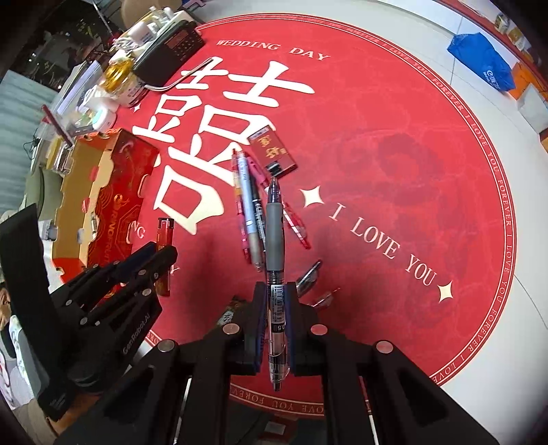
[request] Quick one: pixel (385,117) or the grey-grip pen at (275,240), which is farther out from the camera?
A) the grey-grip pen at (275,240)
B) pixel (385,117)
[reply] B
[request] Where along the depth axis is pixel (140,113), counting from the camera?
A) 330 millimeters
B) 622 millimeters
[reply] A
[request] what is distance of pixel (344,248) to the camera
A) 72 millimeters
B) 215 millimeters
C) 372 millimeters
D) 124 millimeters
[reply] B
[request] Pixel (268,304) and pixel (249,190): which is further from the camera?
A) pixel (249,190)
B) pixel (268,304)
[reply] A
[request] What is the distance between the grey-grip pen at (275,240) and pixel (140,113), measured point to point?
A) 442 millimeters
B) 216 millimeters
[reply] A
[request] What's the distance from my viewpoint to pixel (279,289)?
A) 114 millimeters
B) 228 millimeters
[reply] A
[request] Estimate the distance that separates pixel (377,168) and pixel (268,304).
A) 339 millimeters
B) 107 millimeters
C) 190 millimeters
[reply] C
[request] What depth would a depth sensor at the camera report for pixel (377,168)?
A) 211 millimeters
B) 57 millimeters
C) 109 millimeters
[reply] A
